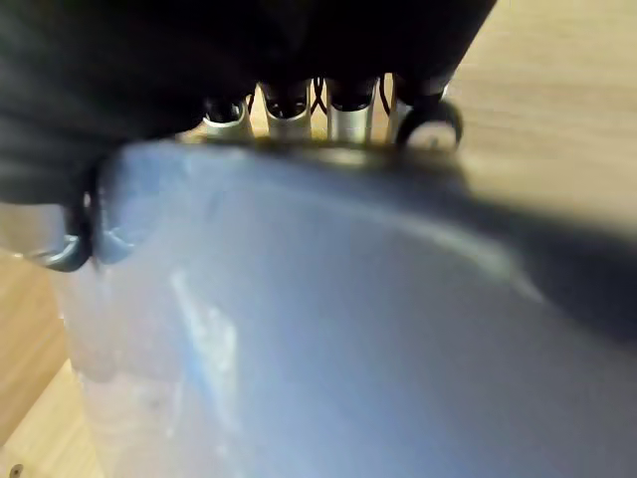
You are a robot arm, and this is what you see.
Looking at the spot at pixel [79, 150] and the spot at pixel [328, 299], the camera sits closer to the spot at pixel [79, 150].
Out of the spot at pixel [616, 445] and the spot at pixel [286, 395], the one further from the camera is the spot at pixel [286, 395].
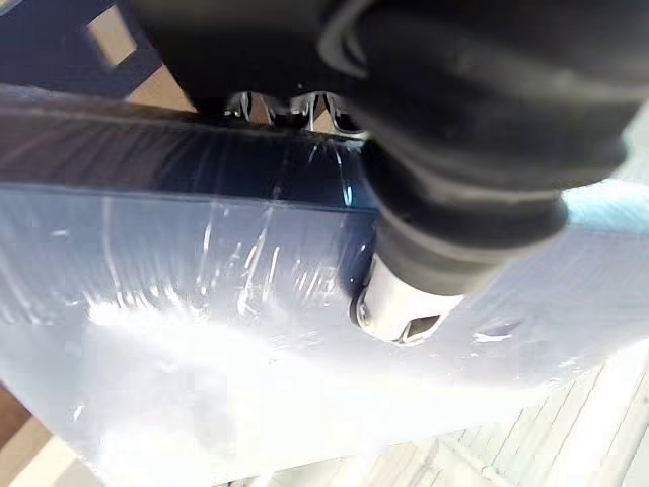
Looking at the spot at pixel [539, 299] and the spot at pixel [110, 148], the camera sits closer to the spot at pixel [110, 148].
Out of the spot at pixel [386, 237] and the spot at pixel [351, 305], the one further from the camera is the spot at pixel [351, 305].
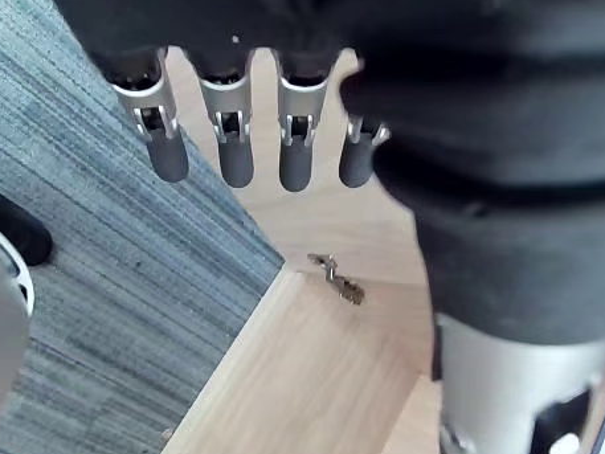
Looking at the spot at pixel [197, 433] and the spot at pixel [233, 31], the camera sits closer to the spot at pixel [233, 31].
Out of the spot at pixel [283, 314] and the spot at pixel [340, 74], the one further from the camera is the spot at pixel [283, 314].
